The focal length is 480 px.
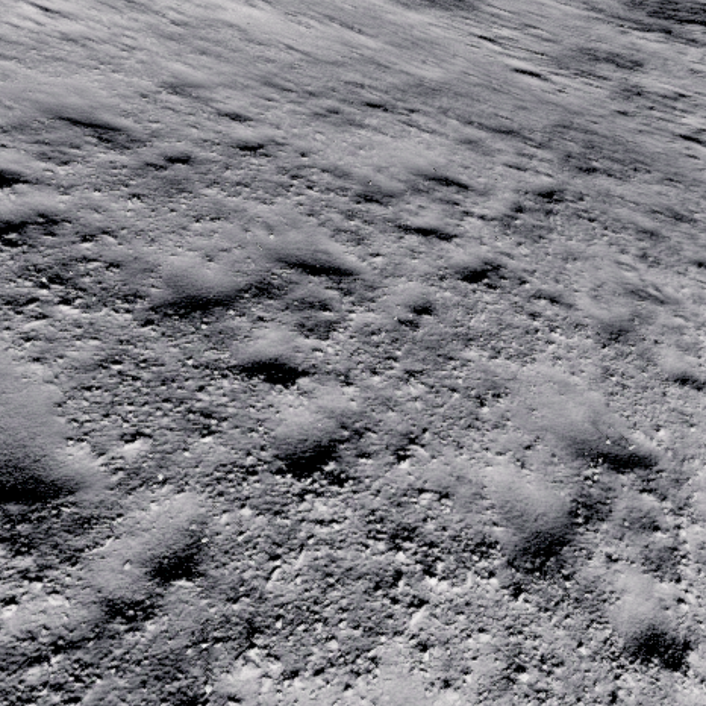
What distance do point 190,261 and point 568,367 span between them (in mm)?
4790

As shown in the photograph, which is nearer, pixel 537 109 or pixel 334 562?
pixel 334 562

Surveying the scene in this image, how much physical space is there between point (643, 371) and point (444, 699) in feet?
17.1

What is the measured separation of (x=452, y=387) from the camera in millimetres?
5332

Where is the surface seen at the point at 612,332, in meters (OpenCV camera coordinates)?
(3.72, -0.27, 7.10)

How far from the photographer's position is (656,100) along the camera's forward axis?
18772 mm

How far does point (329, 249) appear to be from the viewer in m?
6.55

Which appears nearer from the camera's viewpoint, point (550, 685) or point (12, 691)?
point (12, 691)

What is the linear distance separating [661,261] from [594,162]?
4.06 metres

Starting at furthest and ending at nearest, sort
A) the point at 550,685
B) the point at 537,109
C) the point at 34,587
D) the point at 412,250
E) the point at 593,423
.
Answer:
the point at 537,109, the point at 412,250, the point at 593,423, the point at 550,685, the point at 34,587

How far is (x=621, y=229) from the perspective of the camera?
32.1ft

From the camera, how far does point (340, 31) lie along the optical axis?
45.9 feet

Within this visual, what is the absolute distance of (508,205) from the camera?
9128 millimetres

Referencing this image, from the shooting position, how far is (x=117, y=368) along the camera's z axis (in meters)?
4.26

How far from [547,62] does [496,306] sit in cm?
1637

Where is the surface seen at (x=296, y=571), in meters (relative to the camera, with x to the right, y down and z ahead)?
(-0.42, 1.62, 3.45)

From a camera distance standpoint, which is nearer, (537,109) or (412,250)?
(412,250)

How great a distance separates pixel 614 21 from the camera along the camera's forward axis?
30916 mm

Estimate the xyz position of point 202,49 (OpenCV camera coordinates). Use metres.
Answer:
(-3.09, -6.15, 10.28)

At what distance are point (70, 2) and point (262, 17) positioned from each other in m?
4.71

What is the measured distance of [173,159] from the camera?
704 centimetres

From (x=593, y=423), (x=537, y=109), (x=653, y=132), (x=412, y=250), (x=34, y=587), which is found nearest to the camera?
(x=34, y=587)

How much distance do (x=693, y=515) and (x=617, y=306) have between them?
3.56 meters
